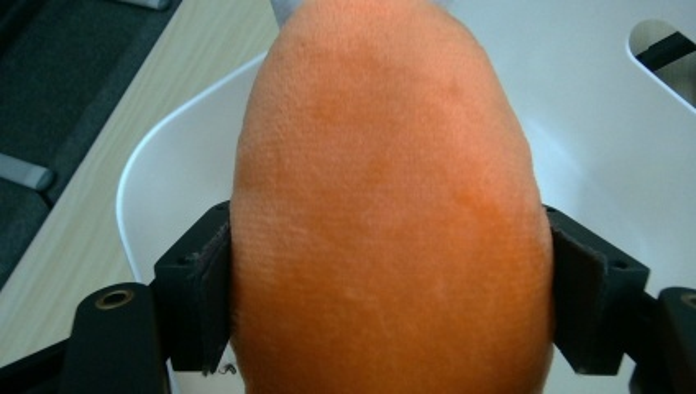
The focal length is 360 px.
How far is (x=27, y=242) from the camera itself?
1.005 m

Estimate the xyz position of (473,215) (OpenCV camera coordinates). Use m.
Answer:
(0.023, 0.003, 0.065)

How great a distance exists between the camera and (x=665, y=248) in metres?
0.218

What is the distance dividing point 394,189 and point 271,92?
0.107ft

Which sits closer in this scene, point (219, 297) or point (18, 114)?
point (219, 297)

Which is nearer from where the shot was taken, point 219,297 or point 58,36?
point 219,297

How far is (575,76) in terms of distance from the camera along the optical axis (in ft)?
0.727

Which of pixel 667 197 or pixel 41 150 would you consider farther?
pixel 41 150

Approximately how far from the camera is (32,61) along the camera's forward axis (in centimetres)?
121.8

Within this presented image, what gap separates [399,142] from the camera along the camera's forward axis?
0.067 metres

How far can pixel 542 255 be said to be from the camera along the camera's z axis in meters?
0.071

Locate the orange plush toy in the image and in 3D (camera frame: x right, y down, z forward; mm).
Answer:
(386,204), at (7, 1, 66)

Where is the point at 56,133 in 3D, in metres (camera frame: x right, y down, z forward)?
(-0.919, -0.200, 1.113)

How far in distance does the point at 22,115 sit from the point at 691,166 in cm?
159.1

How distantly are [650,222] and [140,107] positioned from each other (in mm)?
399

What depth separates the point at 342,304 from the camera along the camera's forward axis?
64mm

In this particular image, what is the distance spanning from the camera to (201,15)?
0.346 meters
